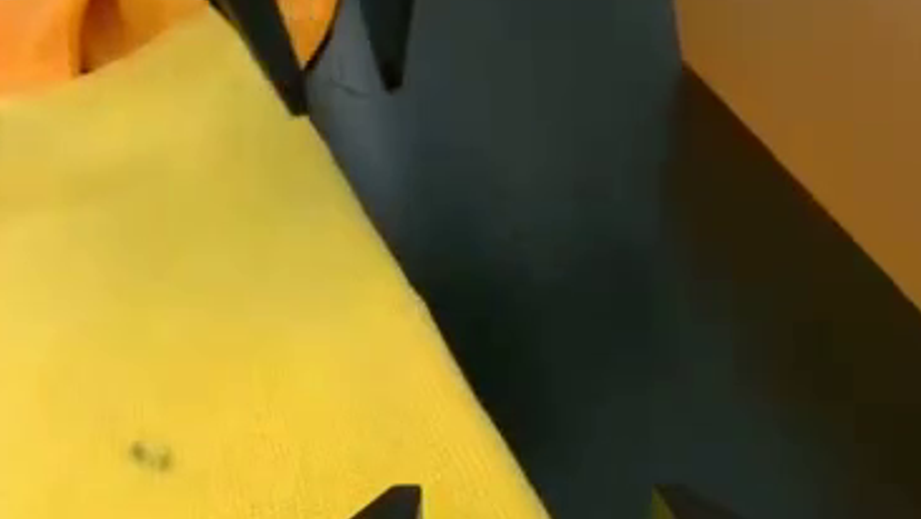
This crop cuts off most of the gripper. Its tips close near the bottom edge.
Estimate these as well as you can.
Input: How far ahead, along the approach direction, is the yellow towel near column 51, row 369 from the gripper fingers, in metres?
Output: About 0.101 metres.
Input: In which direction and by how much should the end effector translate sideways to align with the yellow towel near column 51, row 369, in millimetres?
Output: Approximately 116 millimetres to the left.
